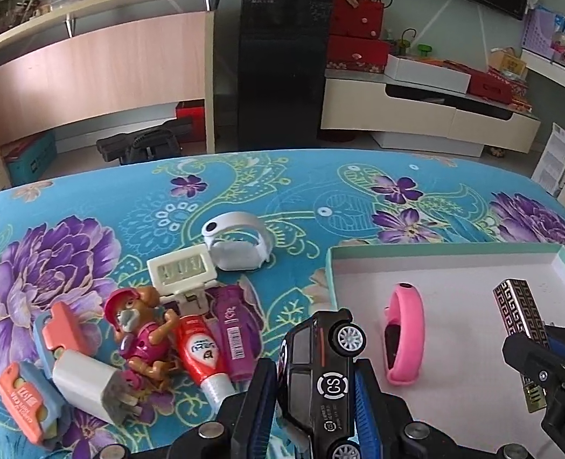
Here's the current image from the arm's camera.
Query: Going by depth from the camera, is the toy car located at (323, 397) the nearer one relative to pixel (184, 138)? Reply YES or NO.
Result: YES
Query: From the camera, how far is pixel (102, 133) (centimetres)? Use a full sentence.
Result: The estimated depth of pixel (102, 133) from the camera is 146.6 cm.
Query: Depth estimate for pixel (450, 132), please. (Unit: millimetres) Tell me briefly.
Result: Pixel (450, 132) is at a depth of 1428 mm.
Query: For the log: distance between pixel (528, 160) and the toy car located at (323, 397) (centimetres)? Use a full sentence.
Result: A straight line from pixel (528, 160) to the toy car located at (323, 397) would be 234.0 cm long.
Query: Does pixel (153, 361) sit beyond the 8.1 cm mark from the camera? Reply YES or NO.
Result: YES
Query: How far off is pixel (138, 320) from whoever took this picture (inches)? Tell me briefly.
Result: The range from the camera to pixel (138, 320) is 8.1 in.
